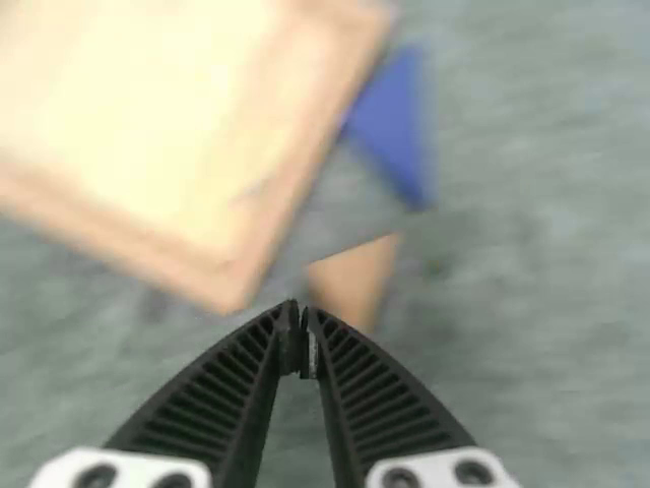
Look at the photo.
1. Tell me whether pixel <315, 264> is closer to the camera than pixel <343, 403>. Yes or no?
No
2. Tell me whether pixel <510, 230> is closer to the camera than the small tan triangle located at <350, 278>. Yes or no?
No
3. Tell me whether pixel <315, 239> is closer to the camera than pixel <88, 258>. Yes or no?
No
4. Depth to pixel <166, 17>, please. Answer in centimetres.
15.4 centimetres.
